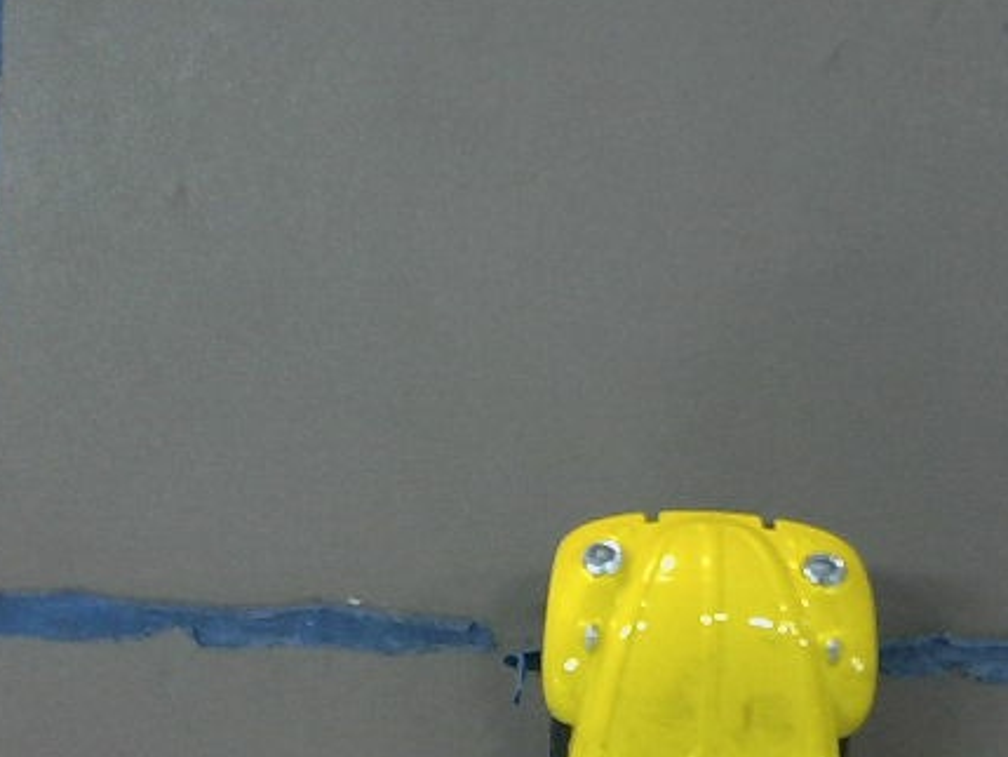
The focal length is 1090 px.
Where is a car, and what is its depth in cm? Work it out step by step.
Pixel: (708, 666)
Endpoints: (548, 708), (870, 708)
Size in the image = 870 - 548 = 322 px
Physical size ~ 4.4 cm
Distance = focal length * physical size / size in the image = 1090 * 4.4 / 322 = 14.9 cm
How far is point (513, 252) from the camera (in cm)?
20.4
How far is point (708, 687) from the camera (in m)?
0.143
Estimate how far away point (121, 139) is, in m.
0.211
